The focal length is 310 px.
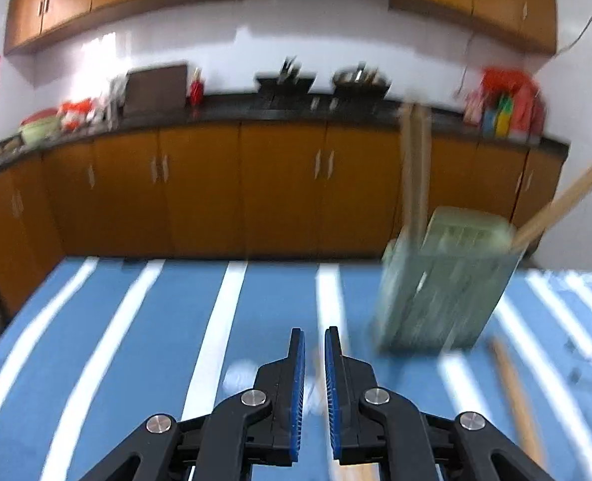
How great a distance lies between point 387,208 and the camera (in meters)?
1.480

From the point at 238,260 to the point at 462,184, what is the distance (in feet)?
4.055

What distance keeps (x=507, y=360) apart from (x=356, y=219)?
1242 millimetres

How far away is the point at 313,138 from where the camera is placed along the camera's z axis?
4.280ft

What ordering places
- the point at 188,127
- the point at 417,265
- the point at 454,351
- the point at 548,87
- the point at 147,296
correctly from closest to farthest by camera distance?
the point at 417,265
the point at 454,351
the point at 147,296
the point at 188,127
the point at 548,87

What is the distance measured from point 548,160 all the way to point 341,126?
51.54 inches

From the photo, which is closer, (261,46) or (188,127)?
(188,127)

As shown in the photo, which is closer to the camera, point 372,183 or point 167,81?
point 372,183

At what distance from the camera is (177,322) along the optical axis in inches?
13.59

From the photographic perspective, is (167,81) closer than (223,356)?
No

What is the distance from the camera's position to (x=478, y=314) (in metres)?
0.276

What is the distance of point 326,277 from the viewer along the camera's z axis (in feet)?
1.429

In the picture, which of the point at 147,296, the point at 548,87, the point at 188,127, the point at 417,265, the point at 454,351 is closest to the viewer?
the point at 417,265

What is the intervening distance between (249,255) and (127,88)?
130.6 cm

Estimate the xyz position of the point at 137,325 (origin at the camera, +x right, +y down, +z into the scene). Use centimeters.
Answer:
(-19.7, 10.1, 33.3)

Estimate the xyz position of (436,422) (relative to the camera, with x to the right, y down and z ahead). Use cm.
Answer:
(3.7, 4.9, 6.6)

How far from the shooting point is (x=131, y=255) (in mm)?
1517

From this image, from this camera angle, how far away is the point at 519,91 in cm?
137.2

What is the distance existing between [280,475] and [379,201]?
138.8 cm

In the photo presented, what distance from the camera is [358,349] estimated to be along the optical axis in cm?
31.8

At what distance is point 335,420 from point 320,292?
340mm

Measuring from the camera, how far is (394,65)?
1627 millimetres

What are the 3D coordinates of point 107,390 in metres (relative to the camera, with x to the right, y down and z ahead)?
(-0.196, 0.148, 0.245)
